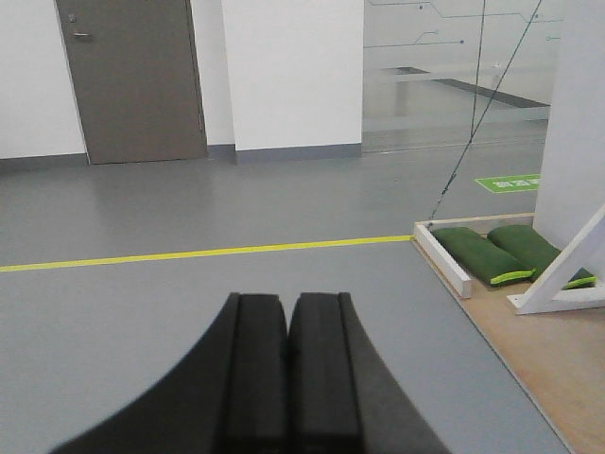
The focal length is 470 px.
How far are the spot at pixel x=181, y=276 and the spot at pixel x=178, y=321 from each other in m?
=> 0.31 m
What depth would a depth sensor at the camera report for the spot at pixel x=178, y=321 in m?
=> 1.67 m
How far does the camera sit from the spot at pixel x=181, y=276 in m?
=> 1.95 m
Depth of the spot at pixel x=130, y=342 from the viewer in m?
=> 1.57 m
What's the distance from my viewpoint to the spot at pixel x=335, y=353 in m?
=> 0.10 m
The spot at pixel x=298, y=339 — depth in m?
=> 0.11 m
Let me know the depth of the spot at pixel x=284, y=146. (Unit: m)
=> 3.41 m
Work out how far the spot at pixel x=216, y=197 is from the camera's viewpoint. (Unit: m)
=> 2.82 m
